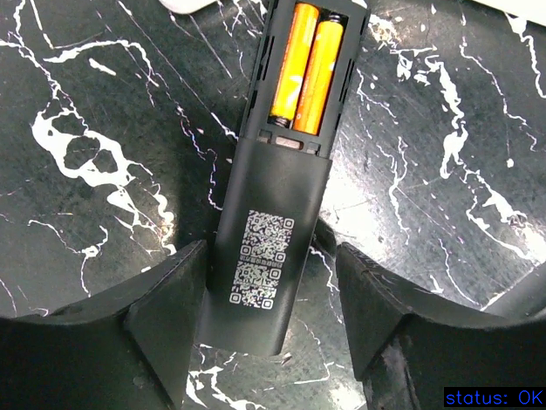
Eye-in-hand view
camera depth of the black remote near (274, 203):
13.2 cm.
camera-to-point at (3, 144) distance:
13.8 cm.
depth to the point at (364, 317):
10.5 cm.
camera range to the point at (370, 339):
9.8 cm.
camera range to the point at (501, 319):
7.1 cm.
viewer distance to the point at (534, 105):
15.2 cm.
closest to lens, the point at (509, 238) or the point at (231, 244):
The point at (231, 244).
